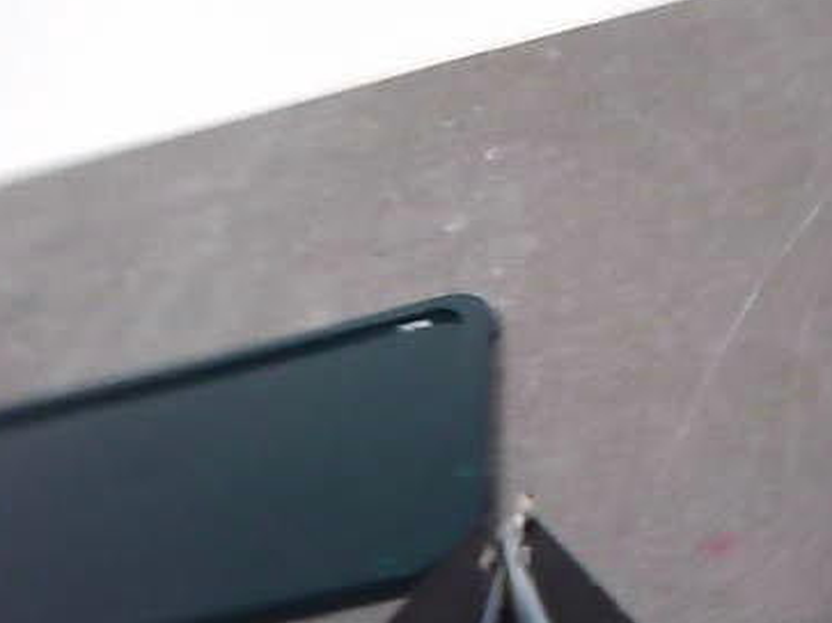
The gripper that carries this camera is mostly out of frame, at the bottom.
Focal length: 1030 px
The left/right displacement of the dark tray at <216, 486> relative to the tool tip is eleven centimetres to the left.
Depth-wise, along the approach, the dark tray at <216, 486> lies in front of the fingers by twenty-three centimetres.
